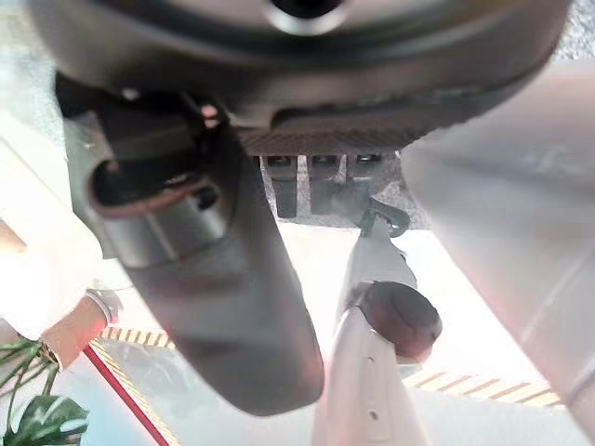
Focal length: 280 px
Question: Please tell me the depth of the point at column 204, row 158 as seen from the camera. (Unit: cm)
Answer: ~6.0 centimetres

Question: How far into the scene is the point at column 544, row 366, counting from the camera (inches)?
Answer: ~6.7 inches

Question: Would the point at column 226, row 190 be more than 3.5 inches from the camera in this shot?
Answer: no

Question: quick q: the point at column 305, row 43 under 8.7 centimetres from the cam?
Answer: yes

